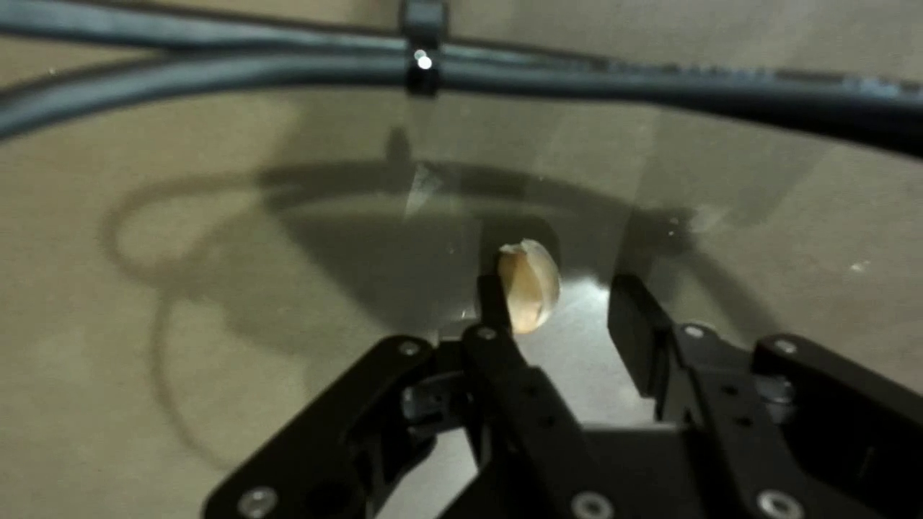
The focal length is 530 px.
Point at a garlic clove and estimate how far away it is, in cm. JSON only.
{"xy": [527, 269], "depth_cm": 15.5}
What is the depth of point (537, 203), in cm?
16.7
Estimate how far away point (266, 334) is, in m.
0.196
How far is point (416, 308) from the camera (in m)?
0.184
